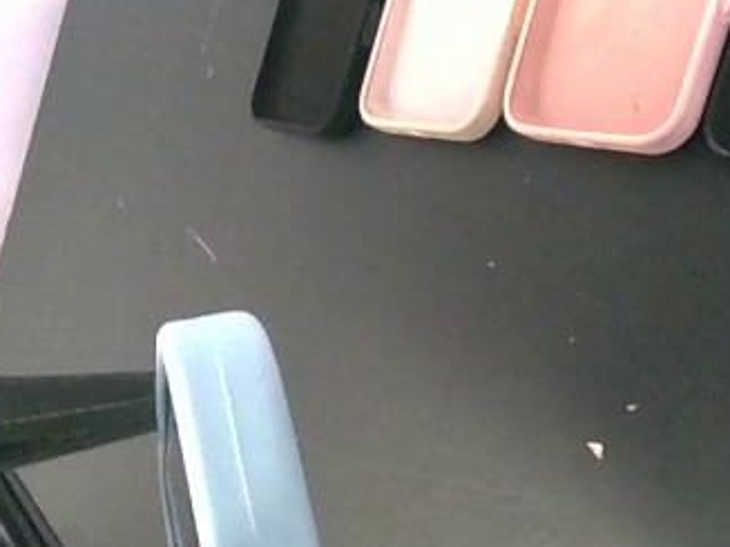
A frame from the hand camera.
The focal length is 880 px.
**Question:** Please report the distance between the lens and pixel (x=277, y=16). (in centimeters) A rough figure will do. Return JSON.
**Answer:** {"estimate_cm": 44}

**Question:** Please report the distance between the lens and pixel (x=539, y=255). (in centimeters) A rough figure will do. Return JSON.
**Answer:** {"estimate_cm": 30}

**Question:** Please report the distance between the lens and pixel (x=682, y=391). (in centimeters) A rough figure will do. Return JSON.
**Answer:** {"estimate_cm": 25}

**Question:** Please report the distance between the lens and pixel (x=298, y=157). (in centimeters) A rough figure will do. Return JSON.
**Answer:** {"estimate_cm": 42}

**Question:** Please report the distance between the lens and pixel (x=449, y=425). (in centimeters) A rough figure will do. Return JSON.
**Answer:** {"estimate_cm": 32}

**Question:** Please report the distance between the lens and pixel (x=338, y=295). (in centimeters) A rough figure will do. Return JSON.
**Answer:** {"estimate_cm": 38}

